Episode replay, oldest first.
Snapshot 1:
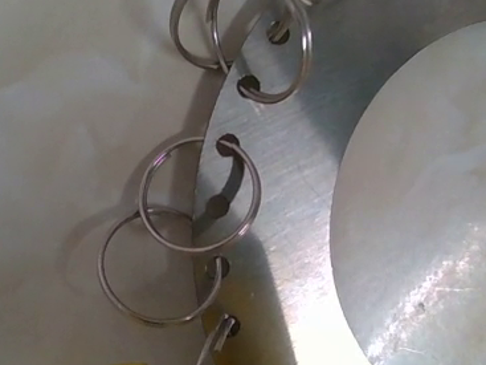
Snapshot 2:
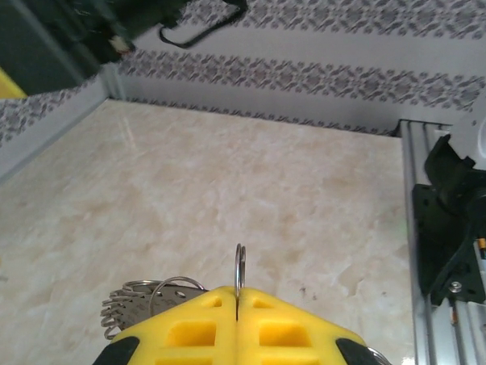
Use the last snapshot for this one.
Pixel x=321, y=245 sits 17.8 inches from the camera.
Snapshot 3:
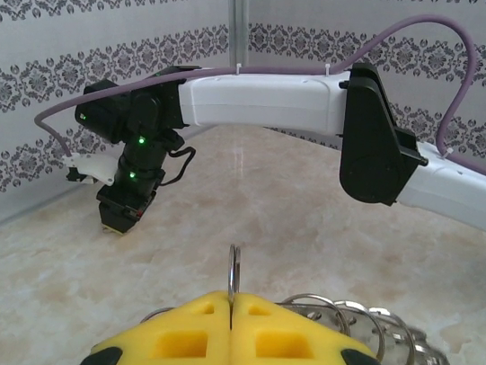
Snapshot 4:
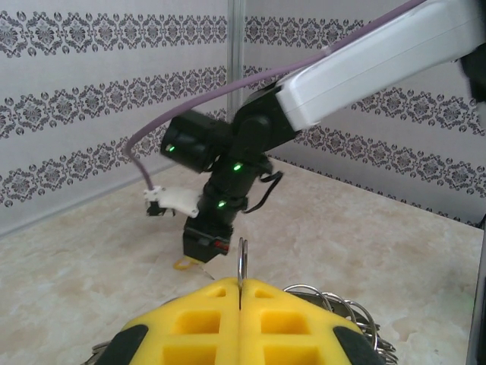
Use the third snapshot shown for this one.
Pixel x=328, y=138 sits 35.8 inches from the camera.
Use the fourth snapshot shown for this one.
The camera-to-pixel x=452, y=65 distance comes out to 23.6 inches.
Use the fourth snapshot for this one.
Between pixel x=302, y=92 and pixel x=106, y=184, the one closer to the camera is pixel x=302, y=92.
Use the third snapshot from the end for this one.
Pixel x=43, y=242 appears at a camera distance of 18.7 inches.
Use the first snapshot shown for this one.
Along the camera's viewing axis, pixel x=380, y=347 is 4.3 inches out.
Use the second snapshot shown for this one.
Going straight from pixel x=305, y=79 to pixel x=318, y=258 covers 16.4 inches.
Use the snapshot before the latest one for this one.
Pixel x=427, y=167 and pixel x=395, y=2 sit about 19.0 inches from each other.
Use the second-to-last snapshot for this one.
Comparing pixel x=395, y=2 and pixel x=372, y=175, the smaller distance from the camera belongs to pixel x=372, y=175.
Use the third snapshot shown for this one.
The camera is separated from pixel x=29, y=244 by 21.3 inches.
